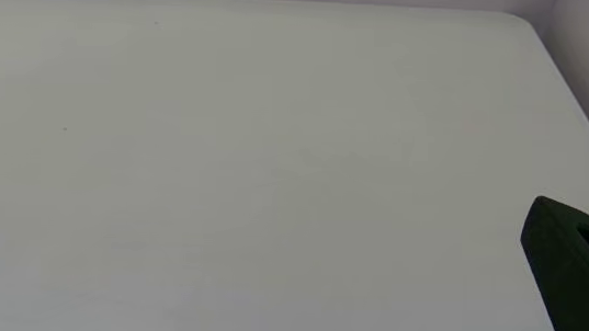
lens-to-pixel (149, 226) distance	44.8 cm.
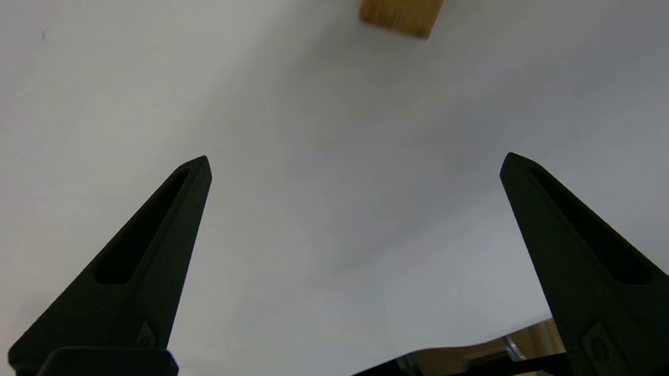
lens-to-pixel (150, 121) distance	25.3 cm.
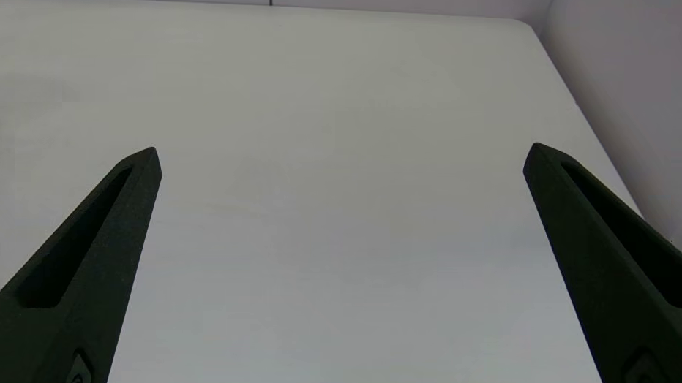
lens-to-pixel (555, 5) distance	69.4 cm.
